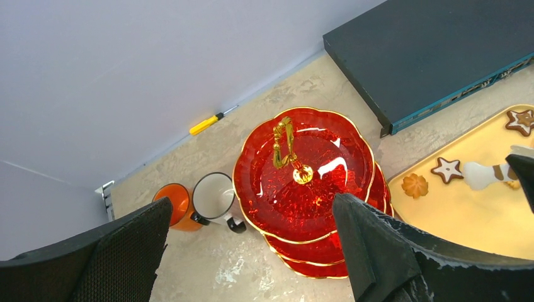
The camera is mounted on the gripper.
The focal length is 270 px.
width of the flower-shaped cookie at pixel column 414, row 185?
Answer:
41 millimetres
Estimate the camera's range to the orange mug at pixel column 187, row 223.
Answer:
526 millimetres
